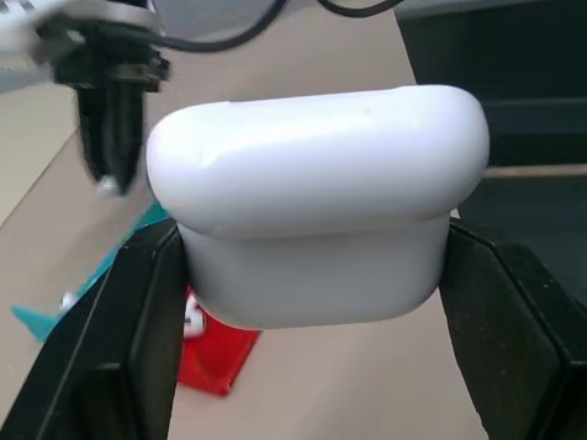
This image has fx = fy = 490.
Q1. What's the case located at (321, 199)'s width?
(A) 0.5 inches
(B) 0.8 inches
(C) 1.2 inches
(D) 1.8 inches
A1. (D)

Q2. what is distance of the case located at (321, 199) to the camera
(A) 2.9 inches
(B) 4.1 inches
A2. (A)

